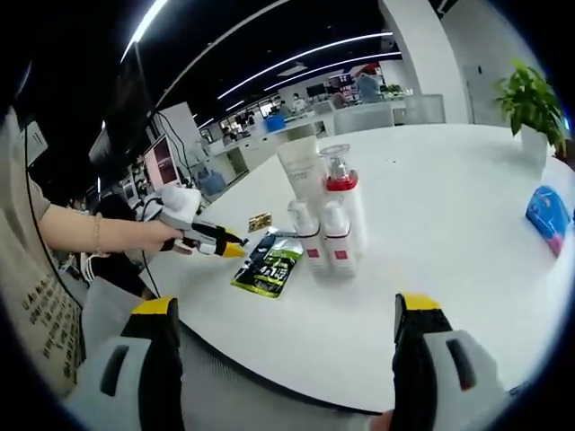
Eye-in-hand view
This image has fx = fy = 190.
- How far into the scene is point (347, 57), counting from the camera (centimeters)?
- Roughly 375.4 centimeters from the viewpoint.
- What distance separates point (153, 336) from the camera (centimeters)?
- Roughly 5.6 centimeters from the viewpoint.
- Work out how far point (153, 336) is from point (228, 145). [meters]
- The distance is about 3.962 meters.
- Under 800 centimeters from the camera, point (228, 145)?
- yes
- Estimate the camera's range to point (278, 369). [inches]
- Roughly 6.5 inches.
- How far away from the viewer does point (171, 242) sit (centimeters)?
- 32.6 centimeters, roughly.
